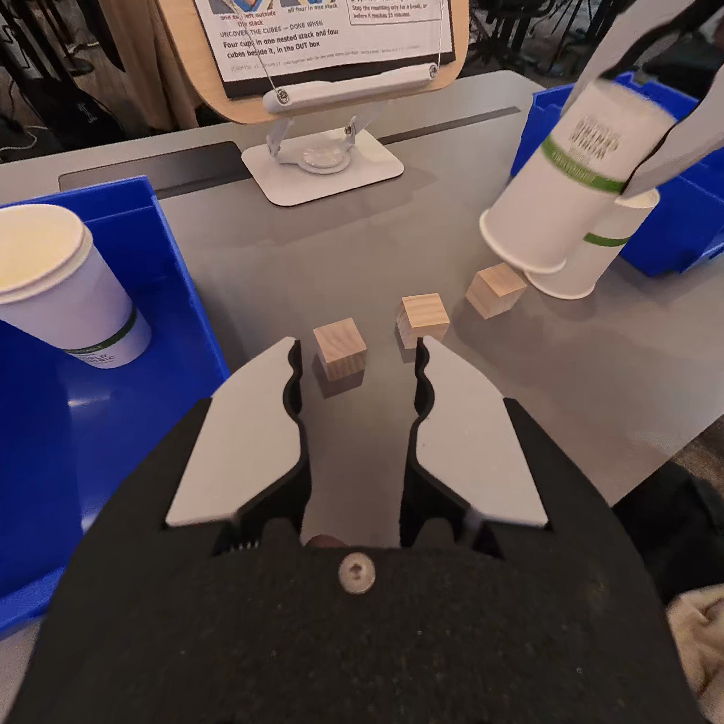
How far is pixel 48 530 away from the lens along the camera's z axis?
223mm

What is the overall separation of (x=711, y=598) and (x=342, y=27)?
715mm

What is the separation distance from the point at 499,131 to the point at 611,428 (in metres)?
0.570

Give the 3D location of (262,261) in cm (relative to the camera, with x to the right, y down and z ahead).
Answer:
(-12.2, -12.4, 37.4)

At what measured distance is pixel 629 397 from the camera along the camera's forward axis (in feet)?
0.995

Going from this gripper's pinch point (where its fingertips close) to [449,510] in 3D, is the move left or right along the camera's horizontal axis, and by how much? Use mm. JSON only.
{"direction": "right", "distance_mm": 20}

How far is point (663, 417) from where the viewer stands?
29.4cm

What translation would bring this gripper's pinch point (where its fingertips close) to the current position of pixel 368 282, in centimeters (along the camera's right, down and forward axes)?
(0.9, -8.6, 22.2)

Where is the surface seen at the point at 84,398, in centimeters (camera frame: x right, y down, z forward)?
(-25.0, 3.3, 27.4)

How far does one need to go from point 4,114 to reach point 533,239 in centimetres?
309.6

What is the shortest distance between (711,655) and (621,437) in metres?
0.234

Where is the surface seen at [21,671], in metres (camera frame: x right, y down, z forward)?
(-0.210, 0.191, 0.188)

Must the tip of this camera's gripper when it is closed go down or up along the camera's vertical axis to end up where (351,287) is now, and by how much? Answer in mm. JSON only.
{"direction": "up", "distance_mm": 79}

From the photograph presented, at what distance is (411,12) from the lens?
0.337m

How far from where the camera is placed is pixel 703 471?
3.284 feet

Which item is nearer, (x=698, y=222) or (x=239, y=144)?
(x=698, y=222)

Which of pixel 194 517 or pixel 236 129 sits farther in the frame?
pixel 236 129

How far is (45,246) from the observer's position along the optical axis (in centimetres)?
20.6

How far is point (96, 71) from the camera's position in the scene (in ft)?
7.542

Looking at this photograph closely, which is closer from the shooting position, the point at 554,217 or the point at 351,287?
the point at 554,217

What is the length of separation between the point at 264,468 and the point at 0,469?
12.62 inches

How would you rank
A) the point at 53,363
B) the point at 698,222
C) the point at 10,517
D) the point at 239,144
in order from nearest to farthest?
the point at 10,517 < the point at 53,363 < the point at 698,222 < the point at 239,144

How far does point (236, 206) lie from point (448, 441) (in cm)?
46.5

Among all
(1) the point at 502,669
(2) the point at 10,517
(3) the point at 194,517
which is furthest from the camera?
(2) the point at 10,517

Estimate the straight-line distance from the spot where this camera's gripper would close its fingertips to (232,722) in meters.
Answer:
0.120

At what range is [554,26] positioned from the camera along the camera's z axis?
10.680ft

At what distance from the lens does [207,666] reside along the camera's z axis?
0.040 meters
